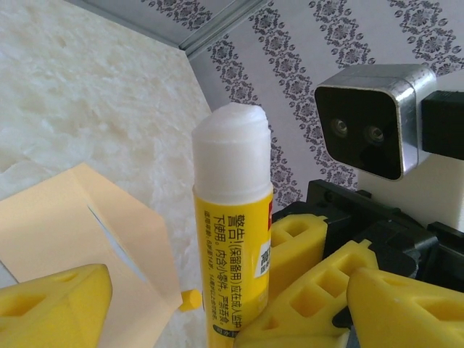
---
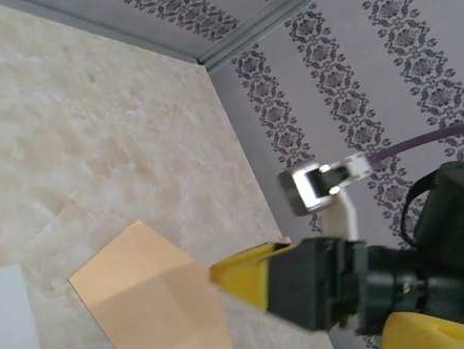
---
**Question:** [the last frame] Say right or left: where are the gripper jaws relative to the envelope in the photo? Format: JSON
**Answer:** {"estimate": "right"}

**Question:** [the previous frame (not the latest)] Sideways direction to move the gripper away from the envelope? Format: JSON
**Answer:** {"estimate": "right"}

